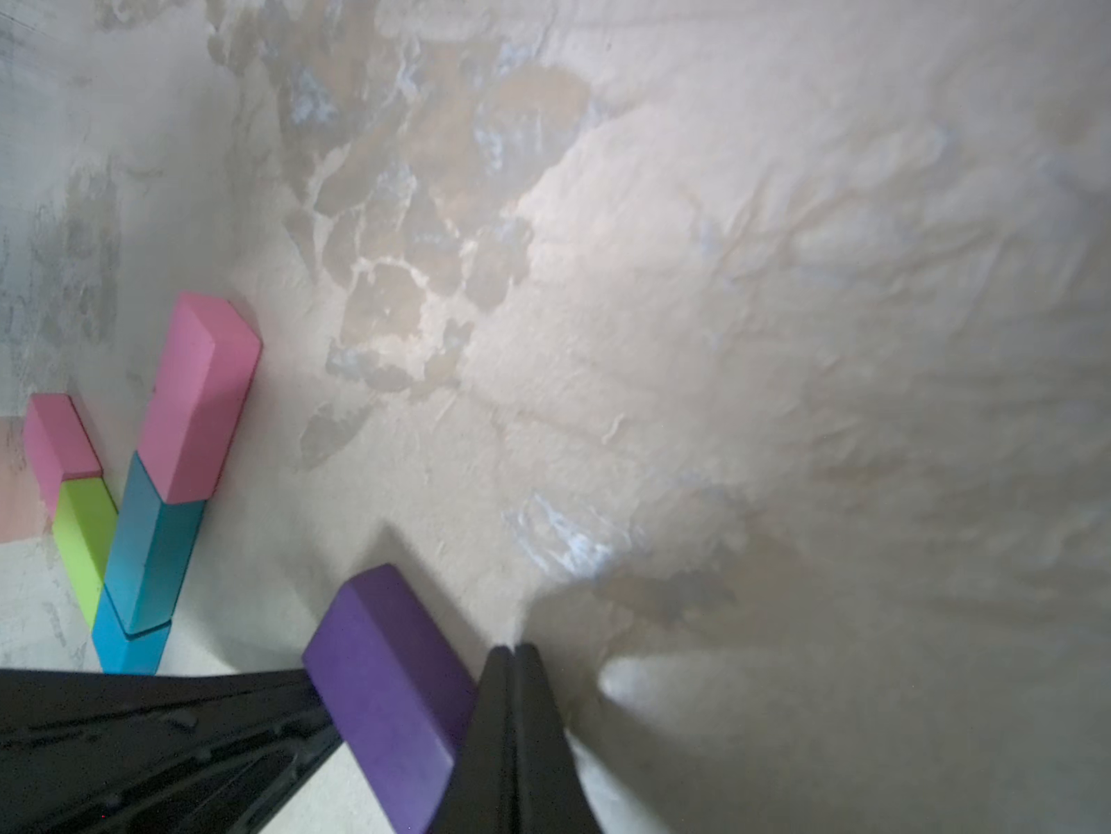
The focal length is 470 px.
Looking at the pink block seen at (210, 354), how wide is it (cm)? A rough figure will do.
About 3 cm across.
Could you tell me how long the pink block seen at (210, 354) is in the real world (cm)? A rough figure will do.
7 cm.
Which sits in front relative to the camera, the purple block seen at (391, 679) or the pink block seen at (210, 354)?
The nearer one is the purple block.
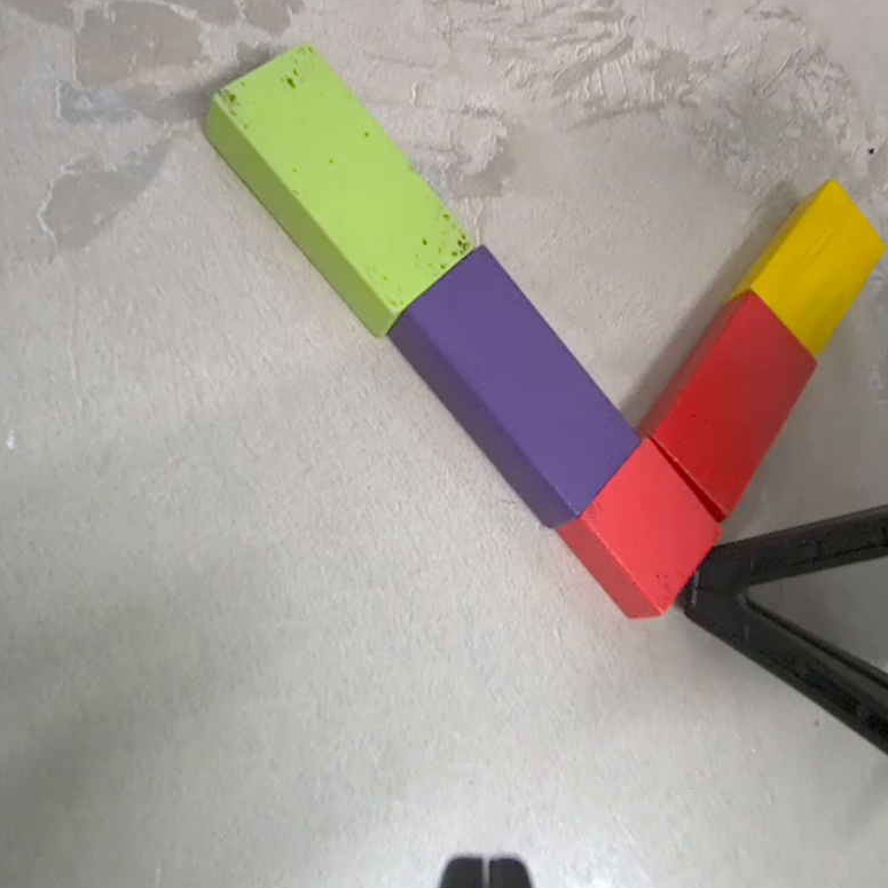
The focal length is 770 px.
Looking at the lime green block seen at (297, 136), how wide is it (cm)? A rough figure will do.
About 3 cm across.
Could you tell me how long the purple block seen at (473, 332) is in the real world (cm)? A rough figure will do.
6 cm.
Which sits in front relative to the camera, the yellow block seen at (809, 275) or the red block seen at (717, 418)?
The nearer one is the red block.
